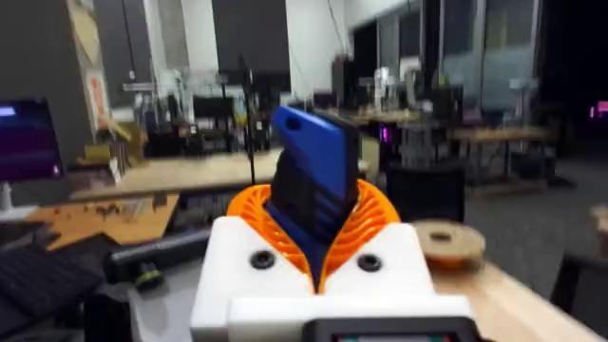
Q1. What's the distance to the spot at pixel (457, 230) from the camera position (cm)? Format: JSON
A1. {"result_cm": 89.0}

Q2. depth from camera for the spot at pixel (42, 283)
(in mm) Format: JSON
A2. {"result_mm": 768}

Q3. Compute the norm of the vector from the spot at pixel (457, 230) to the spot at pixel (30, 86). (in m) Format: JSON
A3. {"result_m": 3.222}

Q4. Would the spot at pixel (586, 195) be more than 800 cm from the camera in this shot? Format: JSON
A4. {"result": false}

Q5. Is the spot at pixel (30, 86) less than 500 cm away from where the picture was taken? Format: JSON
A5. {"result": true}

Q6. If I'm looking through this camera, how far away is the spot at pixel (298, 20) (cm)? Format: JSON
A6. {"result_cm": 659.7}

